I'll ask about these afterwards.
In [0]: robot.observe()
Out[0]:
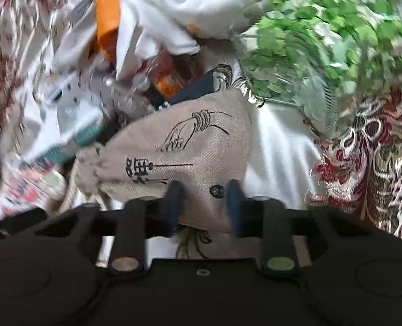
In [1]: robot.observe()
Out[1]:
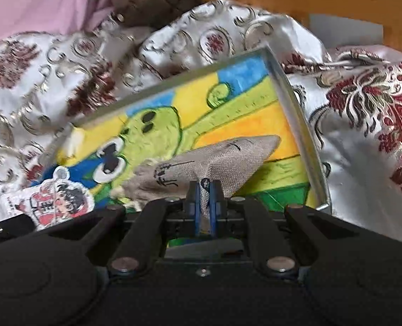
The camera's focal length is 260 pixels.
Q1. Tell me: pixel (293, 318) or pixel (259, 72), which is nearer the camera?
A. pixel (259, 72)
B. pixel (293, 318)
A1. B.

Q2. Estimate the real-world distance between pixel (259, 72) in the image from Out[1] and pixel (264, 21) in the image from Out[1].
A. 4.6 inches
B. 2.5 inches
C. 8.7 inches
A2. A.

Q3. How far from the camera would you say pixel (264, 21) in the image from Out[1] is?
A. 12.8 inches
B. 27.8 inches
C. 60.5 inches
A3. A.

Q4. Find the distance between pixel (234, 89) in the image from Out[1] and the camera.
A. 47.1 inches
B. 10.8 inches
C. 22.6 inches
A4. B.

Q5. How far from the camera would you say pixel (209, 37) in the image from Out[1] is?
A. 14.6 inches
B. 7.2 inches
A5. A.

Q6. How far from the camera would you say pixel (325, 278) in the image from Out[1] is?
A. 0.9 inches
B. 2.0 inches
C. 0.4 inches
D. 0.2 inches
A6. B.

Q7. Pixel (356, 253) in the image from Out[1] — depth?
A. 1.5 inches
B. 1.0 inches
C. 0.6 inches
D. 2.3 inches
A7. D.

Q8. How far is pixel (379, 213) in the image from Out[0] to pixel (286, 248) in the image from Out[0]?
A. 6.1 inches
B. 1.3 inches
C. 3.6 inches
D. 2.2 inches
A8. C.

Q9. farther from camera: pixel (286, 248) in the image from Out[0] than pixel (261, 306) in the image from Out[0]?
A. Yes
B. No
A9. A.

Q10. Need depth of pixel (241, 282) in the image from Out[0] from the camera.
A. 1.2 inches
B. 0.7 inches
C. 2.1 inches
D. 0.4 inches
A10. C.

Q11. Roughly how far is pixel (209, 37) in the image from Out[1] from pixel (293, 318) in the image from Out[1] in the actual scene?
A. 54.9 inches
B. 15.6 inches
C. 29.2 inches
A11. B.

